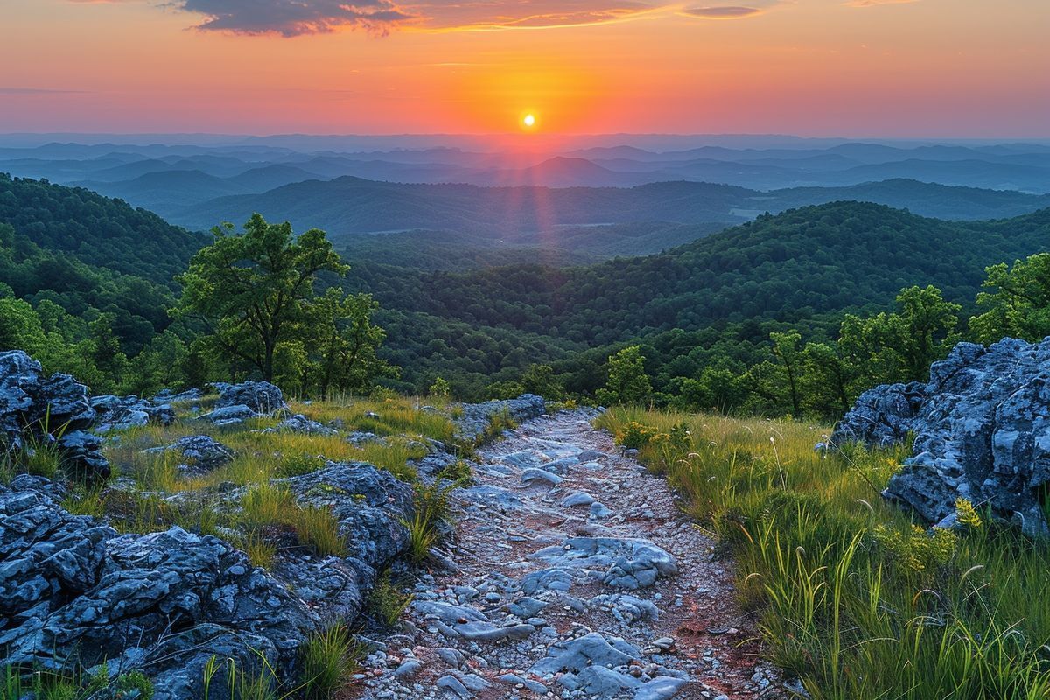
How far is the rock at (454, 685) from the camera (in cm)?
441.8
